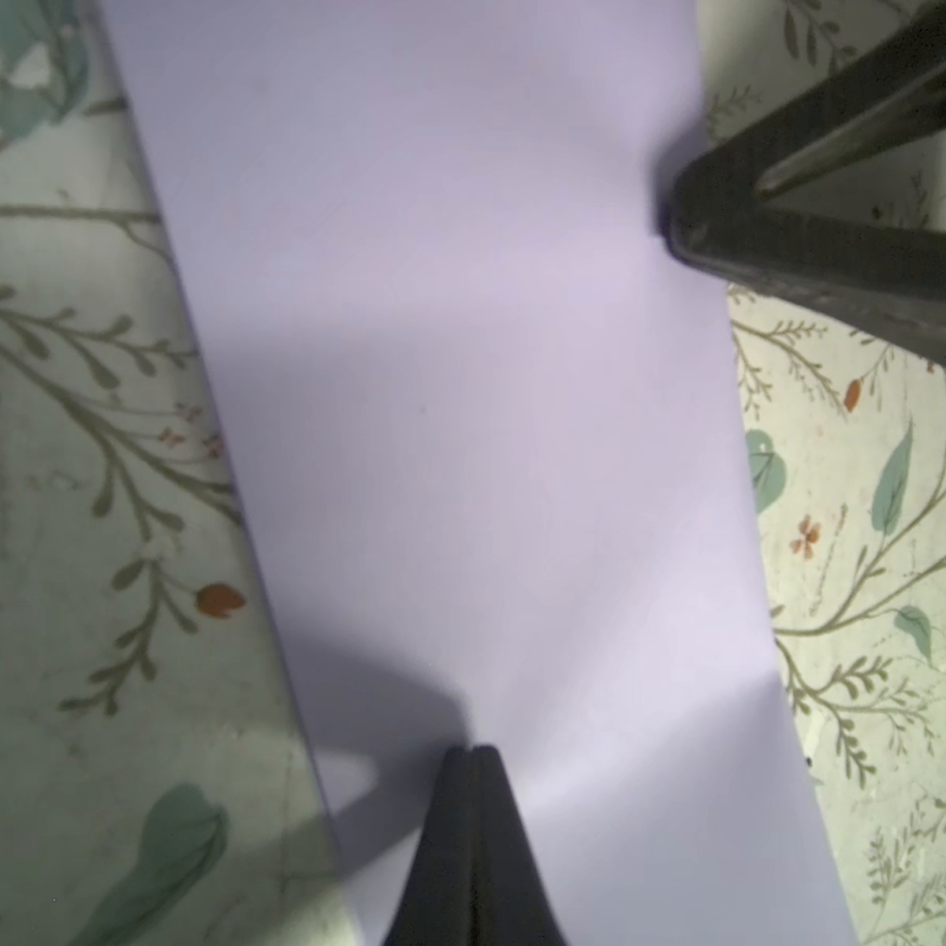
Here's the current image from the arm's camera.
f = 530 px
<question>How far the fingers are from the paper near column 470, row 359 in mm? Roughly is fine.</question>
<answer>The gap from the gripper tips to the paper is around 68 millimeters.</answer>
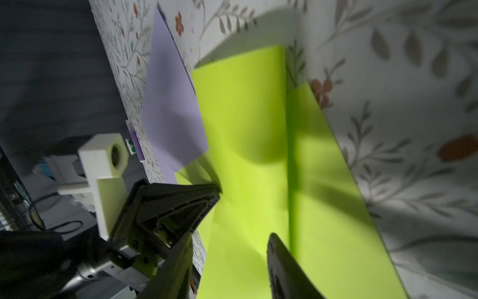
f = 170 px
<question>How far the fingers are from the yellow-green paper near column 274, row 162 in mm? Roughly is fine.</question>
<answer>The gap from the gripper tips to the yellow-green paper is around 50 millimeters.</answer>
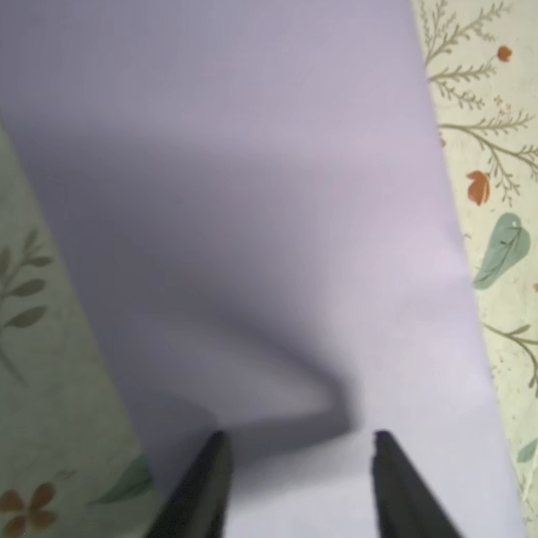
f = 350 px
<question>How far the fingers are from the paper near column 206, row 73 in mm? Roughly is fine.</question>
<answer>The gap from the gripper tips to the paper near column 206, row 73 is around 96 millimeters.</answer>
